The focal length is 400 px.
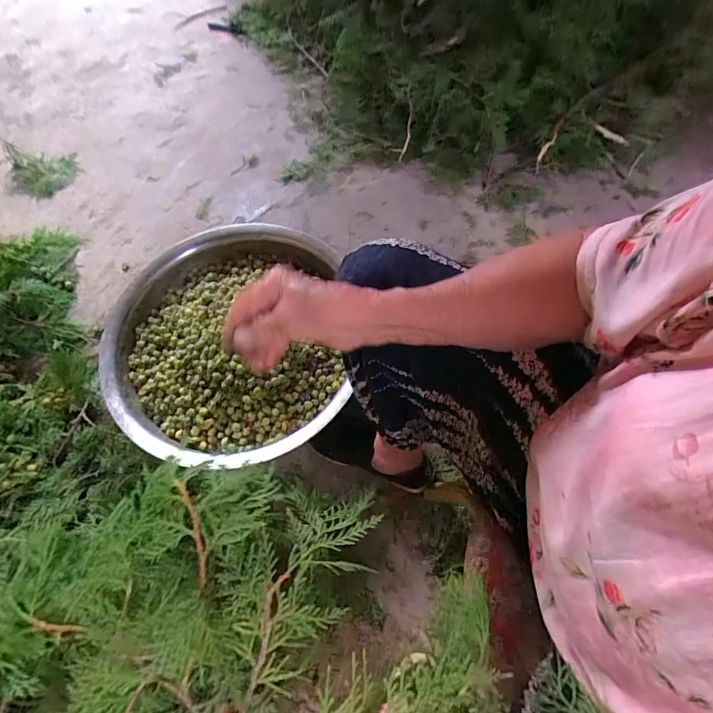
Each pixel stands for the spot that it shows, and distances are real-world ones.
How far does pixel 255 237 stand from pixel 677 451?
0.724m

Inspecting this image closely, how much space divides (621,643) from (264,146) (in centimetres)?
122.3

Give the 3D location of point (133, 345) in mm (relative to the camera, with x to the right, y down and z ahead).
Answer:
(-399, -21, 728)

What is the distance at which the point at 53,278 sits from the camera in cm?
90.5

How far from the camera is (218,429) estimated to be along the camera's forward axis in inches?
26.09

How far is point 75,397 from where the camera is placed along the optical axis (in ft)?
2.438

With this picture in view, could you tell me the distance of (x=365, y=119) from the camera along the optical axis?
103.4cm

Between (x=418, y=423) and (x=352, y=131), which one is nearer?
(x=418, y=423)

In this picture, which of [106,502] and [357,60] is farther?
[357,60]

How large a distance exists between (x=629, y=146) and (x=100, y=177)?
1.352 meters

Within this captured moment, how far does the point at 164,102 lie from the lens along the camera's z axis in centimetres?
114.8

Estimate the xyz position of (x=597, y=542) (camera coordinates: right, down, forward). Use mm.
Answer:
(149, 115, 252)

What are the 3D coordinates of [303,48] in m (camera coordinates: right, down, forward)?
(-0.156, -0.908, 1.172)

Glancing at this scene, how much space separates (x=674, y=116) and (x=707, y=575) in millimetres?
1222

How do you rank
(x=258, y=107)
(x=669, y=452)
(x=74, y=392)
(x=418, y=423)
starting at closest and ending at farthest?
(x=669, y=452), (x=418, y=423), (x=74, y=392), (x=258, y=107)

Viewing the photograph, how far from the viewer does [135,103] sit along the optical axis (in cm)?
115.0

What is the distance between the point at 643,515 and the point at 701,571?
0.033 m

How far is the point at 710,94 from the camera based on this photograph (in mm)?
997

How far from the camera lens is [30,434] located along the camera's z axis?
0.706m

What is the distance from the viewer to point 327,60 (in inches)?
44.65

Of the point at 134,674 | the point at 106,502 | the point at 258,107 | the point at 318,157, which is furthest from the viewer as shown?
the point at 258,107

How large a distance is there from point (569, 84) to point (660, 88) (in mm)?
206

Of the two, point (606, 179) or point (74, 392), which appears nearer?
point (74, 392)
